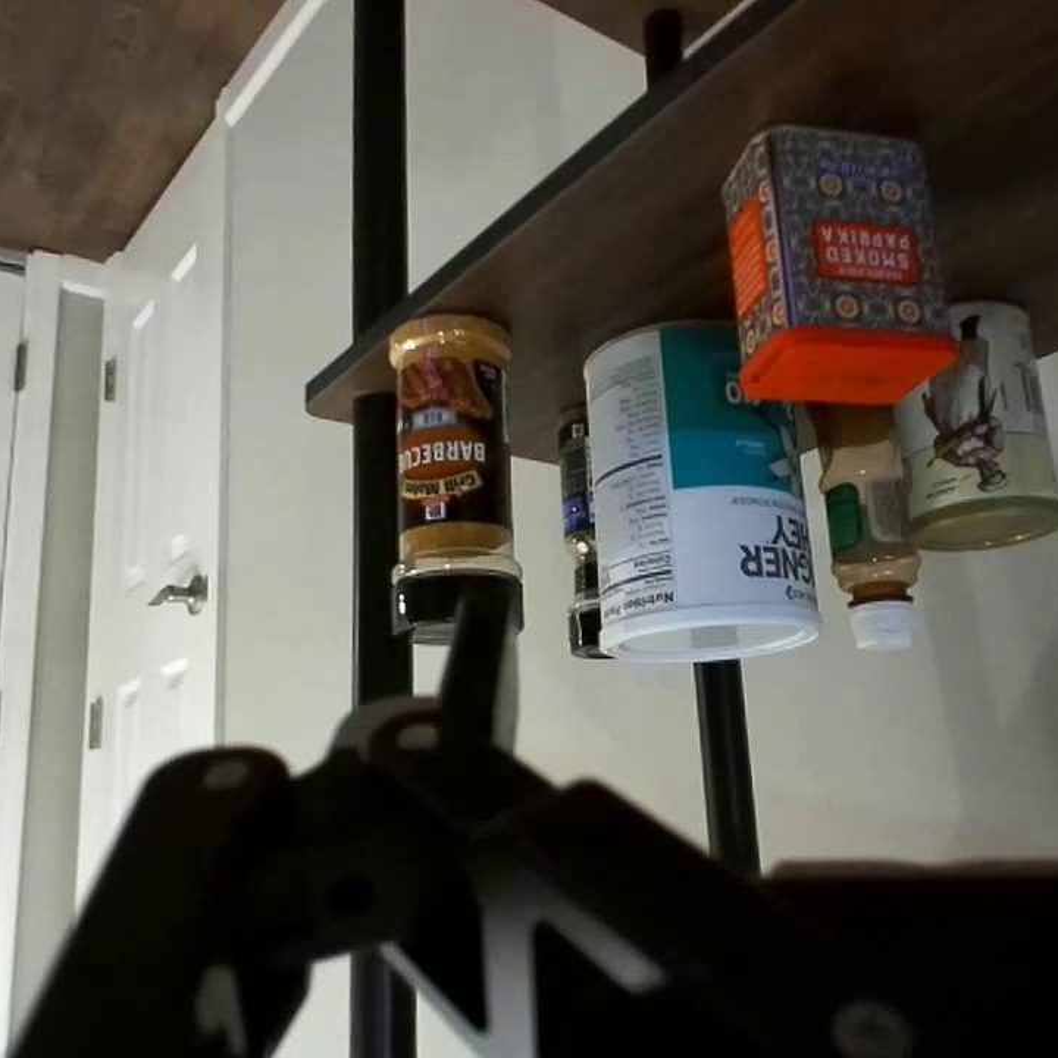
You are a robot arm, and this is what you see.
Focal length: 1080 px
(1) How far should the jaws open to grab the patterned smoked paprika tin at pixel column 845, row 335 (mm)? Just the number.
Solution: 67
